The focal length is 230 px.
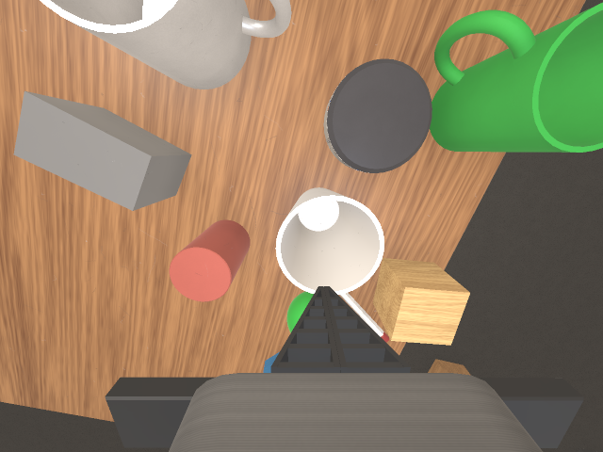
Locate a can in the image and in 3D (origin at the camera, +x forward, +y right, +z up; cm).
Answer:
(378, 116), at (18.5, 6.1, 8.7)

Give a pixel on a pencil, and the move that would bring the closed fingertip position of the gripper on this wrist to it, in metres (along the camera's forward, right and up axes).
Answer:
(365,315), offset (0.164, 0.064, -0.072)

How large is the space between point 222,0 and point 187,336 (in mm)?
327

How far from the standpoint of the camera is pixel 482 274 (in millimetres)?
1322

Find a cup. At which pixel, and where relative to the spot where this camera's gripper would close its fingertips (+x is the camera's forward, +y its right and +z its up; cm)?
[329, 242], offset (11.0, 1.6, 1.8)

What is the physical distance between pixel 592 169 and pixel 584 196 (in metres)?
0.131

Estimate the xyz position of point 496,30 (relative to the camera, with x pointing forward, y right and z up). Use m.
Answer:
(0.127, 0.106, 0.106)

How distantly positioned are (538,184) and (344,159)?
1.509 m

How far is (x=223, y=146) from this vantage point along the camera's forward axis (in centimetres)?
22.5

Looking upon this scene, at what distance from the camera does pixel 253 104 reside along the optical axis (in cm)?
21.4

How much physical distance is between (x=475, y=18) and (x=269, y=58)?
0.147 m

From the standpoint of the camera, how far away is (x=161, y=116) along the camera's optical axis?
21.6cm

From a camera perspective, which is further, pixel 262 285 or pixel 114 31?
pixel 262 285

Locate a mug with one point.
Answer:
(512,87)

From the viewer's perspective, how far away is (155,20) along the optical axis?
10.7 centimetres

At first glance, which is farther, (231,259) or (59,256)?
(59,256)

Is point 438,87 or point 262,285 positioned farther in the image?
point 262,285

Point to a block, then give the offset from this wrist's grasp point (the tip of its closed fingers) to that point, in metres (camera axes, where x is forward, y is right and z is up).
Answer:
[99,151], offset (0.053, -0.152, 0.086)

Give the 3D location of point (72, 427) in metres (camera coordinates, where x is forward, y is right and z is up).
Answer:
(1.682, -1.648, -1.445)

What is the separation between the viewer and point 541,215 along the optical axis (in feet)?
3.994

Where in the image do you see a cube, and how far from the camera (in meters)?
[418, 301], 0.210 meters

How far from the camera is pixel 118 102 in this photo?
21.2cm

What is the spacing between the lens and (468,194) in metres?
0.240
